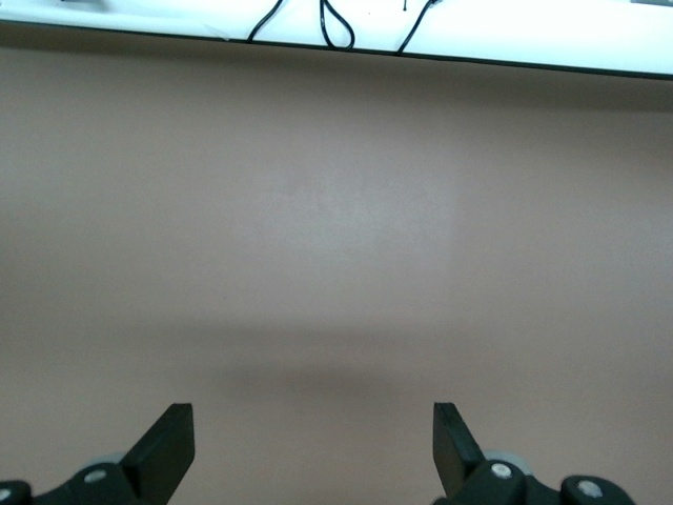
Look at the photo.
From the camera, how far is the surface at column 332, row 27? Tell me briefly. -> About 23.8 in from the camera.
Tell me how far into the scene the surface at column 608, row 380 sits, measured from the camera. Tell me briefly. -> Somewhere near 23.9 in.
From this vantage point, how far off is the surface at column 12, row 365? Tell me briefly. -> Around 22.6 in.
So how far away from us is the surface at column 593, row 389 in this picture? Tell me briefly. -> 23.9 in from the camera.
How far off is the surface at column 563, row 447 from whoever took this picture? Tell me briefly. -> Maybe 23.7 in.
